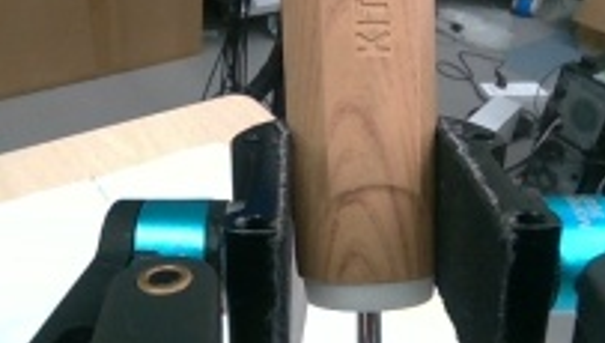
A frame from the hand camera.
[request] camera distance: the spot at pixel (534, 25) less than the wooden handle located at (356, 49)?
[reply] No
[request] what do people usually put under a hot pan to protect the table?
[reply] a trivet or heat mat
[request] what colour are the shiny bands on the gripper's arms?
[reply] bright turquoise blue
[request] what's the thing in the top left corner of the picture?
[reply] it looks like a plain brown cardboard box.
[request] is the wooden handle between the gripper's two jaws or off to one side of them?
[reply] between
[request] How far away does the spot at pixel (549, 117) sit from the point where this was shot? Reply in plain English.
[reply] Estimated at 66.4 inches.
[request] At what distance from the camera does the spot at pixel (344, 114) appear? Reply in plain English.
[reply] Roughly 3.8 inches.
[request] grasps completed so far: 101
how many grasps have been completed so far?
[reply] 101 grasps have been completed so far.
